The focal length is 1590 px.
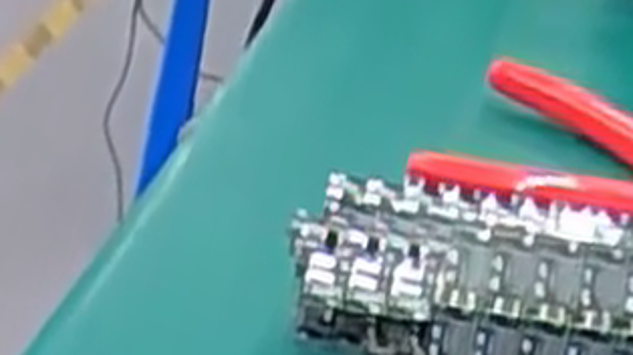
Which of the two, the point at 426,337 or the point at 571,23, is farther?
the point at 571,23

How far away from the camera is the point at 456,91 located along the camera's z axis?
2.412 ft

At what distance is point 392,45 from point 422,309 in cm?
35.4

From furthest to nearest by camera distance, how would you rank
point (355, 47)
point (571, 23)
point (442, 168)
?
point (355, 47)
point (571, 23)
point (442, 168)

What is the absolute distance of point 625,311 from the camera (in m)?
0.395

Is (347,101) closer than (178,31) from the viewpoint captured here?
Yes

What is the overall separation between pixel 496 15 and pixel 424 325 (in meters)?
0.307

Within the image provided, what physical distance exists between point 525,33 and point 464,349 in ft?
0.956

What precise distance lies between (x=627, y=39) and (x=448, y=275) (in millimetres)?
273

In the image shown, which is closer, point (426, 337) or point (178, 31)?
point (426, 337)

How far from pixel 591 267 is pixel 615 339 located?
0.76 inches

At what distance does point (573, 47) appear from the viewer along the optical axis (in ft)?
2.088

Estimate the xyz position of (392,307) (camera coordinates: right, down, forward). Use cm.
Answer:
(1.9, 3.3, 40.5)

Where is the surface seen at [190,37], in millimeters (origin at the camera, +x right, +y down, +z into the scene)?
(-127, -141, 1600)

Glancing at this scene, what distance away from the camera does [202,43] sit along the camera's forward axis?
157.2 centimetres

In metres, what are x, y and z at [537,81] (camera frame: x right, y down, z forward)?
(0.074, -0.032, 0.541)

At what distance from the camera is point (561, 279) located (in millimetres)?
399

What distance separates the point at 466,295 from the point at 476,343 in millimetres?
13

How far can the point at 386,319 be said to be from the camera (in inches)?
15.92

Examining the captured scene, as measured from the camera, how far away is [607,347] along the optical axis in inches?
15.30

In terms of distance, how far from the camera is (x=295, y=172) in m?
0.834

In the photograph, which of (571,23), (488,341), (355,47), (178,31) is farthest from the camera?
(178,31)

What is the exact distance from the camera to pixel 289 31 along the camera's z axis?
2.588ft
